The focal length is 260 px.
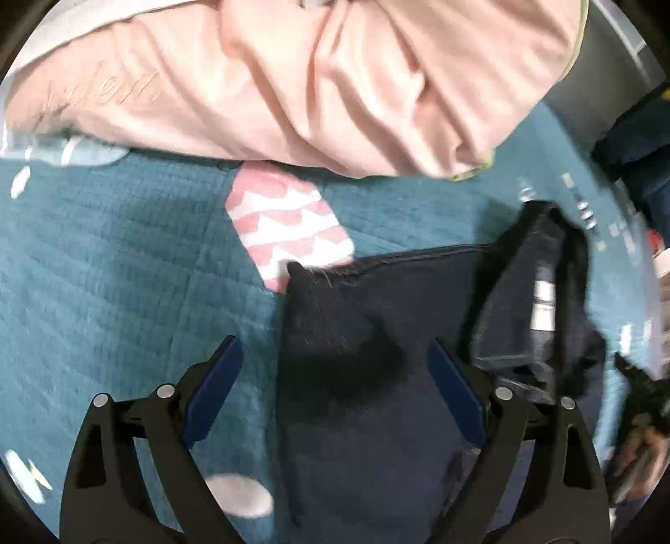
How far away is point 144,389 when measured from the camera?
0.10 metres

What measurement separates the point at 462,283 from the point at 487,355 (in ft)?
0.18

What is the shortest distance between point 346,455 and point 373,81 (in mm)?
185

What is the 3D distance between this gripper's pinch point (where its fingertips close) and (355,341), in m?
0.01

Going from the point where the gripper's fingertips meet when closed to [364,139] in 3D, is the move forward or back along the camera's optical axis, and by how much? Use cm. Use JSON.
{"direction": "back", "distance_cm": 2.5}

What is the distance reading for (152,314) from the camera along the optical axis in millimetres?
118

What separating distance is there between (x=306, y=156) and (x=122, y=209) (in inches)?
5.12

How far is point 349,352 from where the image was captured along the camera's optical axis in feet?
0.44

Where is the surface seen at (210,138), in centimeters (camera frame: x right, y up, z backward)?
(-6.8, 7.1, -11.5)

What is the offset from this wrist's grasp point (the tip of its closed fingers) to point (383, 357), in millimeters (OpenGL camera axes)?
(28, -15, -8)

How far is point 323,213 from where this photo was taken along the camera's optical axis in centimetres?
16.0

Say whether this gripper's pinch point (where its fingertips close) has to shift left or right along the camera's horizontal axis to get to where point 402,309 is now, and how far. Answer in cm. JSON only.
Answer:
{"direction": "right", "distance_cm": 4.1}

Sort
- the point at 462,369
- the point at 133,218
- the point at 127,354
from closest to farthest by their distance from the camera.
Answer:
the point at 462,369 < the point at 127,354 < the point at 133,218

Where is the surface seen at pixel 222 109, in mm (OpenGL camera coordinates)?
(-53, 75, -95)

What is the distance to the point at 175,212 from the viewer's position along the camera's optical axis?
0.446 feet

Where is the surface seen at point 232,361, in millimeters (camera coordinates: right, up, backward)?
(-41, -37, -94)

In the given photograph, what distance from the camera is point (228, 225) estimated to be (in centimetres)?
14.3

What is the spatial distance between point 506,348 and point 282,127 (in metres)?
0.20

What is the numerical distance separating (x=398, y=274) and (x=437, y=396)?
83 millimetres

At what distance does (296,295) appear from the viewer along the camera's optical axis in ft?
0.44

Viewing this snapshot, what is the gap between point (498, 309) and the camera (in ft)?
0.51

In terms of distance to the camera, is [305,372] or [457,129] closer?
[457,129]

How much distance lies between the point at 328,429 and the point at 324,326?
5.8 cm

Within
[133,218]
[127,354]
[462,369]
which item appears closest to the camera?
[462,369]

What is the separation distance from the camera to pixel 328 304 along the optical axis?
13.8 centimetres

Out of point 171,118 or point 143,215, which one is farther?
point 143,215

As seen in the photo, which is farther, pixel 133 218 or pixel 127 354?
pixel 133 218
